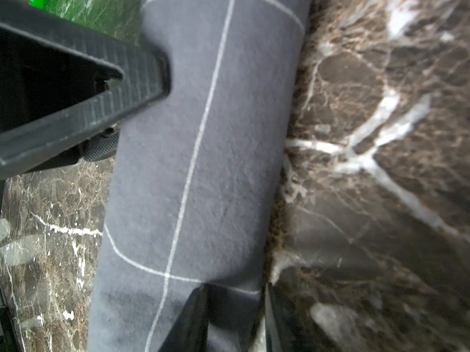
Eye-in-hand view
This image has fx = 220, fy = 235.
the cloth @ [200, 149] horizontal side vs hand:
Left.
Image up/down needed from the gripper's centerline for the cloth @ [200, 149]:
Up.
